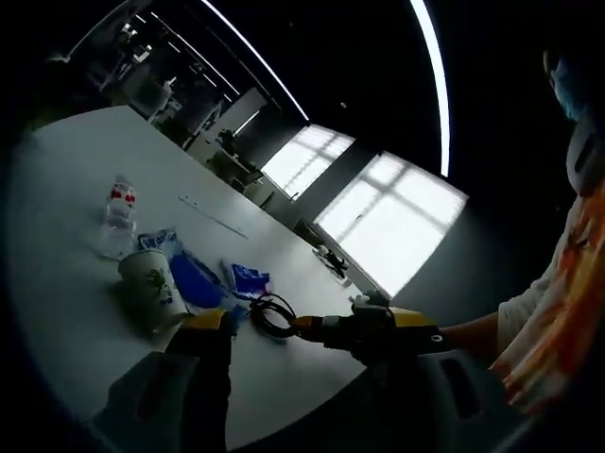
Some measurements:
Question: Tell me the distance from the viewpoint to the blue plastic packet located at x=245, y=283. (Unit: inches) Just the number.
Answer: 16.1

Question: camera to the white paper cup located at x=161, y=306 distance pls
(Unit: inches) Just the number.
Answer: 5.8

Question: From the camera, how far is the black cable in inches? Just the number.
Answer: 14.2

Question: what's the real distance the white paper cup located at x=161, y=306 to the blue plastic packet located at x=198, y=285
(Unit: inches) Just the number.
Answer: 5.2

